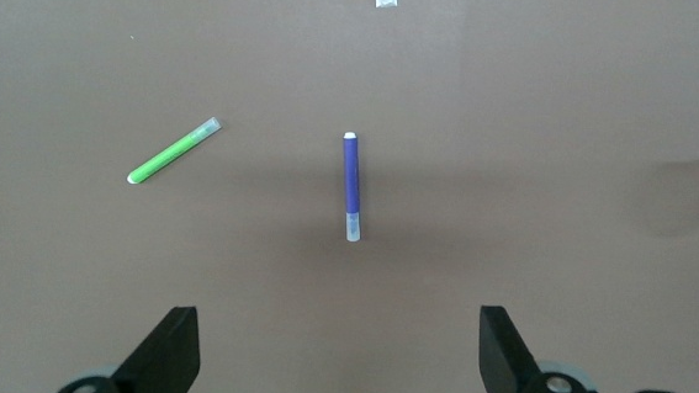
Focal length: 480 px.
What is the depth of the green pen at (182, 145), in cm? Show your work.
Real span ≈ 13.4 cm
Opposite edges: (128, 182), (217, 122)
Span in pixels = √((217 − 128)² + (182 − 122)²) = 107 px
Distance = focal length × real span ÷ span in pixels = 480 × 13.4 ÷ 107 = 60.1 cm
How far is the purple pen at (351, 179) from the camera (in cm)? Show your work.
Real span ≈ 13.3 cm
Opposite edges: (350, 132), (354, 240)
Span in pixels = √((354 − 350)² + (240 − 132)²) = 108 px
Distance = focal length × real span ÷ span in pixels = 480 × 13.3 ÷ 108 = 59.1 cm
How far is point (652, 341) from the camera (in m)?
0.59
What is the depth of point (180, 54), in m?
0.56
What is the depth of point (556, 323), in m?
0.59
